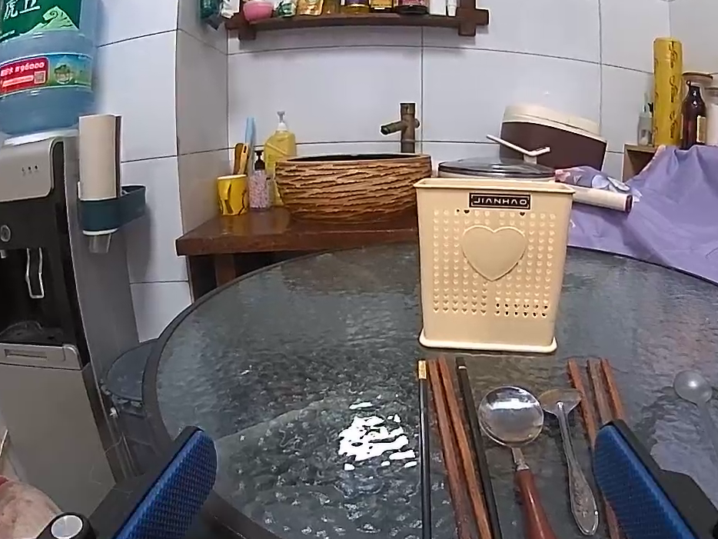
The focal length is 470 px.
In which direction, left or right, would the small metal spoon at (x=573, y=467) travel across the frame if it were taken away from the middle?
Right
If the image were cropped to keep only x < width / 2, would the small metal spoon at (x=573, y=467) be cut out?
Yes
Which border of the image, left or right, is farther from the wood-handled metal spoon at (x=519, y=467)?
Left
